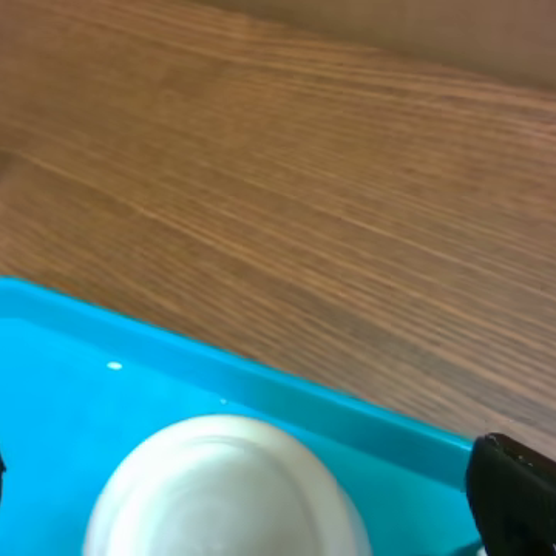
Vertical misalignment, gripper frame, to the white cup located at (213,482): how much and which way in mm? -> down 10
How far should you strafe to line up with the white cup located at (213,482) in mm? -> left 4
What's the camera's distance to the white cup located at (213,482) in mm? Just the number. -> 103
